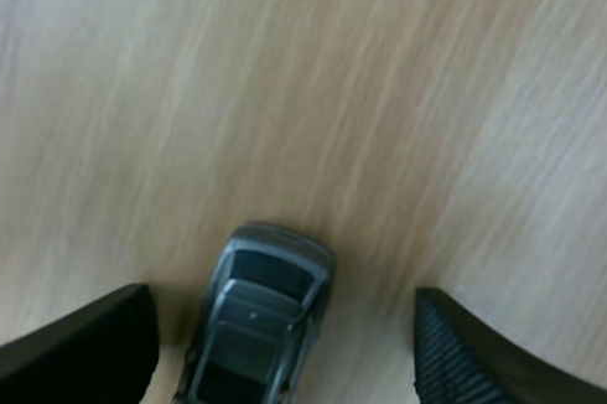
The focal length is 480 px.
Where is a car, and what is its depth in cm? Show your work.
Position in the image: (266, 295)
Endpoints: (194, 336), (302, 367)
Size in the image = sqrt((302 - 194)^2 + (367 - 336)^2) = 112 px
True size: about 2.4 cm
Depth = focal length * true size / size in the image = 480 * 2.4 / 112 = 10.3 cm
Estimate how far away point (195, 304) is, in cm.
11.0
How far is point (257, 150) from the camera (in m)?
0.100
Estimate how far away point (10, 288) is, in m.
0.111
